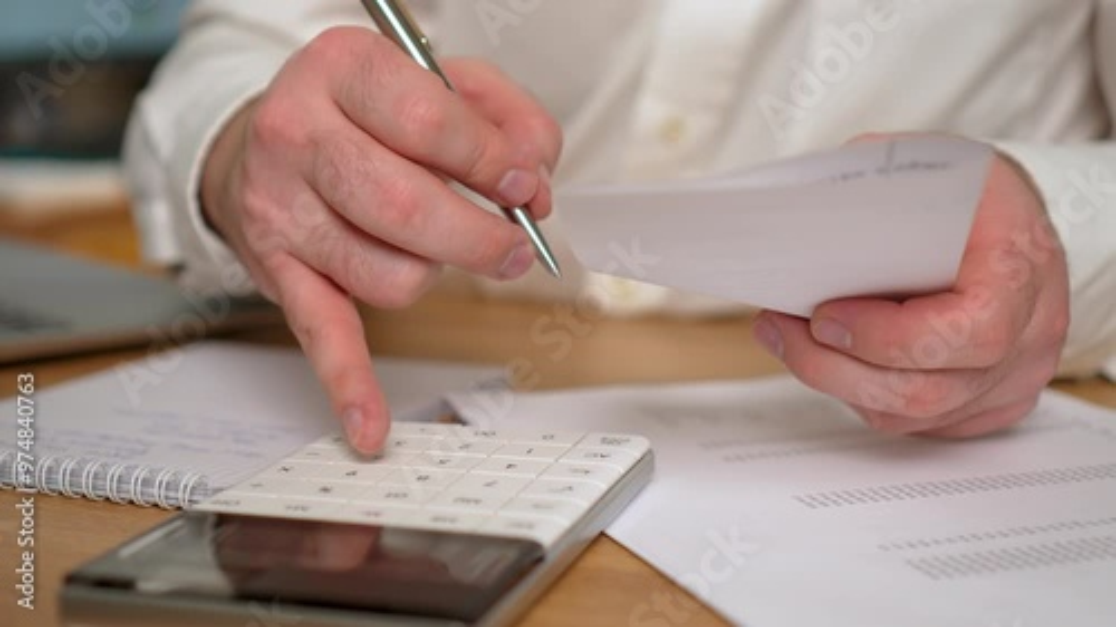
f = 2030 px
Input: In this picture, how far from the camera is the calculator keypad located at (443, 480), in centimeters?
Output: 64.6
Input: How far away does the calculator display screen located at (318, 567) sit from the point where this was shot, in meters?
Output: 0.572
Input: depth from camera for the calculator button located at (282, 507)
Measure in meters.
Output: 0.622
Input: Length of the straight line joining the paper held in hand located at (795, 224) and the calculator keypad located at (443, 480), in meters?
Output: 0.138
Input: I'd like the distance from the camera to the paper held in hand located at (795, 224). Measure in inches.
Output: 24.4
